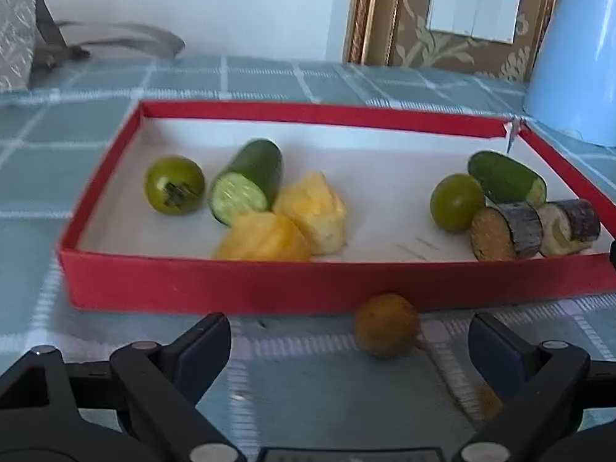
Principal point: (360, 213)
Operator: Estimate the camera-relative 3D coordinates of the light blue kettle. Units: centimeters. Axes: x right, y down, z forward.
Robot: (28.7, -14.2, 49.5)
